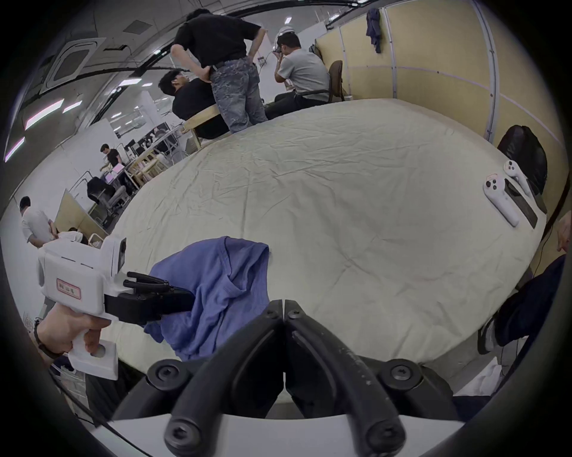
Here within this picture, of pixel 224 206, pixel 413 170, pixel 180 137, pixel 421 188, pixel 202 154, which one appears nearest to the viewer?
pixel 421 188

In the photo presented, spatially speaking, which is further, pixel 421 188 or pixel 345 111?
pixel 345 111

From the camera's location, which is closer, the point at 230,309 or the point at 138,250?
the point at 230,309

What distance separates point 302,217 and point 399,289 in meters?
0.193

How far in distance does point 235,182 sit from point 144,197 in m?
0.761

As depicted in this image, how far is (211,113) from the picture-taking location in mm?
999

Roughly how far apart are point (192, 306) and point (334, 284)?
205mm

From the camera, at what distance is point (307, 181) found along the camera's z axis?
36.0 centimetres

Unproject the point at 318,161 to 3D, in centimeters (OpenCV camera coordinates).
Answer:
(8.2, -17.2, 40.1)

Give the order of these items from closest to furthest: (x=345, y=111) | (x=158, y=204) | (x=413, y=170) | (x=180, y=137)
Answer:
1. (x=413, y=170)
2. (x=158, y=204)
3. (x=345, y=111)
4. (x=180, y=137)

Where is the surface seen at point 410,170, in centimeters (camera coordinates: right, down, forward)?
(27.3, -13.0, 29.3)

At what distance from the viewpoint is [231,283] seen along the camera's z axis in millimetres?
220

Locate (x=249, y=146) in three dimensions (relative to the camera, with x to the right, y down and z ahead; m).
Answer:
(-0.150, -0.334, 0.624)

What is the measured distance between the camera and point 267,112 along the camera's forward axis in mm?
1304

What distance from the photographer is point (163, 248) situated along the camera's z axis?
1.219ft

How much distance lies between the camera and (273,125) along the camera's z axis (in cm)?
76.0

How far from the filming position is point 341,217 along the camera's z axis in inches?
10.73

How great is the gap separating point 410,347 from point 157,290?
0.309 metres

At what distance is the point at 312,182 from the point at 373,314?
278 mm

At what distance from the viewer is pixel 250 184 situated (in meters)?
0.425

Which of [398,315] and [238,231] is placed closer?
[398,315]

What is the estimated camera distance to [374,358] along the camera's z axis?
0.445ft

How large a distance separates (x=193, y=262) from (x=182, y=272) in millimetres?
28
